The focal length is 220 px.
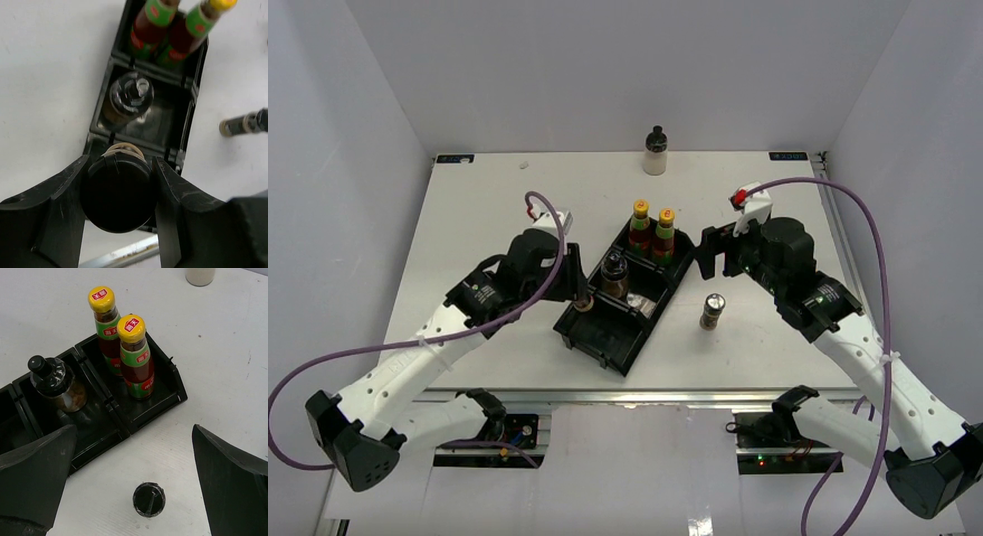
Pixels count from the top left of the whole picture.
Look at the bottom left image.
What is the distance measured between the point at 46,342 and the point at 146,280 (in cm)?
27.7

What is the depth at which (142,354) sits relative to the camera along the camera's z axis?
0.944ft

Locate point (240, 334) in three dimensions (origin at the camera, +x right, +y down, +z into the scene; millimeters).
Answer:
(224, -143, 452)

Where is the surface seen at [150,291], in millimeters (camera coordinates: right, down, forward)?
(37, -258, 511)

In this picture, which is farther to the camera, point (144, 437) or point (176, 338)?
point (176, 338)

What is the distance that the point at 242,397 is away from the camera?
1.332 ft

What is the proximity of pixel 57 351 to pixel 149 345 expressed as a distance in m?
0.216

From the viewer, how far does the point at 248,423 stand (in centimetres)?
38.9

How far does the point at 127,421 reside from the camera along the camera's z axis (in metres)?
0.357

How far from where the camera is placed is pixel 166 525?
34.8cm

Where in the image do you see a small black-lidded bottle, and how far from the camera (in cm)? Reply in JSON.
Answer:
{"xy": [150, 499], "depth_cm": 26.7}

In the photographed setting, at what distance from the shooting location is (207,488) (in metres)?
0.113

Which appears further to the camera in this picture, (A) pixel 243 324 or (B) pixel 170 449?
(A) pixel 243 324

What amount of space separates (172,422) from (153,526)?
0.582 ft

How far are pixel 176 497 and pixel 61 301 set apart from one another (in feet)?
1.628

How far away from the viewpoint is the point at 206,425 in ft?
1.299

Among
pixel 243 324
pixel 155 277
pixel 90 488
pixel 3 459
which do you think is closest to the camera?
pixel 3 459

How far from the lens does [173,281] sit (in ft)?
1.686
